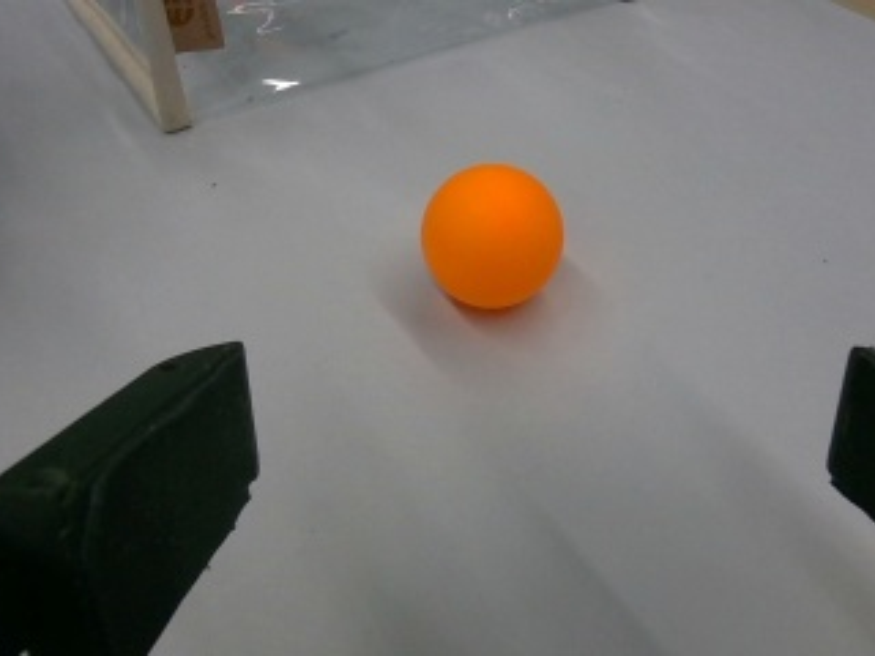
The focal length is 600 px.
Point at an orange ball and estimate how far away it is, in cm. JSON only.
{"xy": [493, 225], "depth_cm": 15.3}
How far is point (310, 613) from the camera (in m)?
0.125
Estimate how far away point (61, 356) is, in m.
0.160
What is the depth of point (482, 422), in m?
0.156
